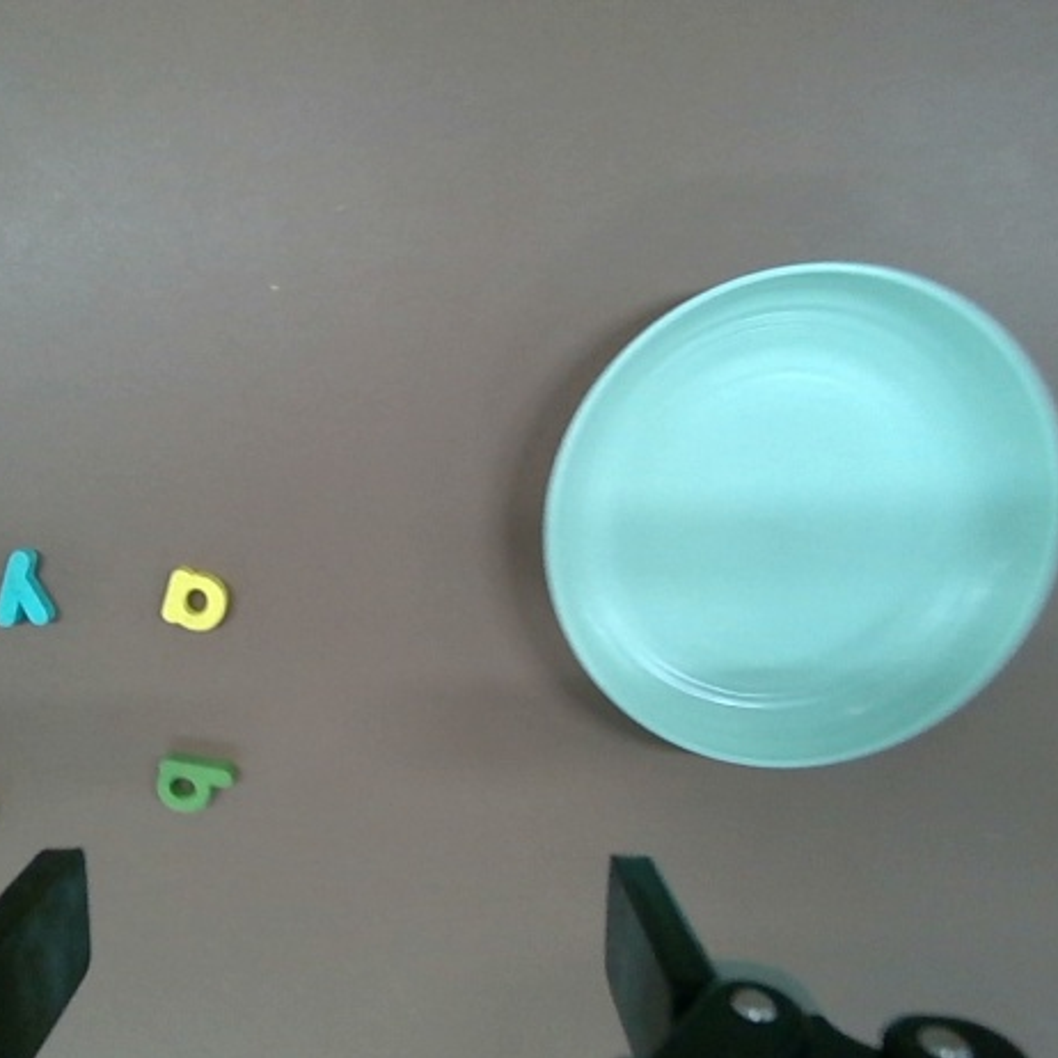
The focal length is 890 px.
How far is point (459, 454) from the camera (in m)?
0.36
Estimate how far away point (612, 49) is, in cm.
33.0
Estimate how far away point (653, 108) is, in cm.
33.4
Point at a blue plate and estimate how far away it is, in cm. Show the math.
Location: (807, 504)
Opposite edges: (807, 266), (807, 763)
Span in the image = 763 - 266 = 497 px
Physical span: about 19.9 cm
Depth = focal length * physical span / span in the image = 890 * 19.9 / 497 = 35.6 cm
